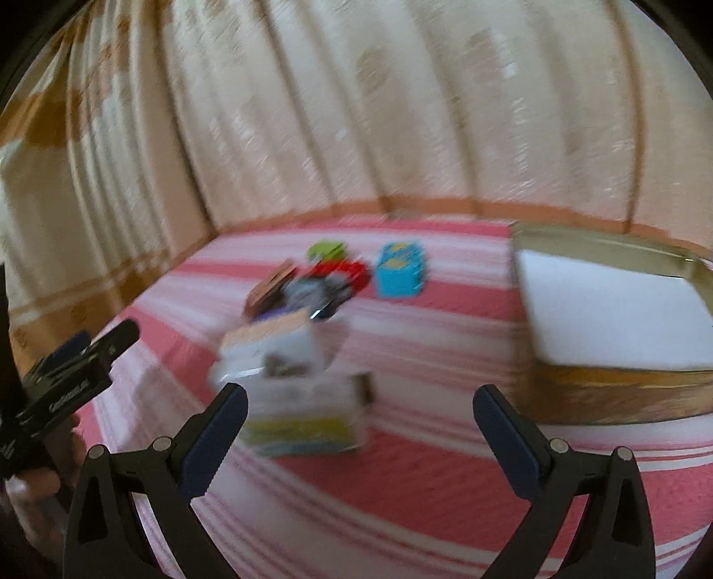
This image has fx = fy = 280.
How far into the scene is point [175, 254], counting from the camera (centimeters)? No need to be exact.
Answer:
56 cm
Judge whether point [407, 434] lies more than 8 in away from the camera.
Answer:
nope
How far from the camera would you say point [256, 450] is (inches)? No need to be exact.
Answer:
6 in
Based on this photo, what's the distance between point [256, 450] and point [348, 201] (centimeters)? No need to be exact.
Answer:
42 cm
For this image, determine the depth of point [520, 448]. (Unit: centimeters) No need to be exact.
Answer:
6 cm
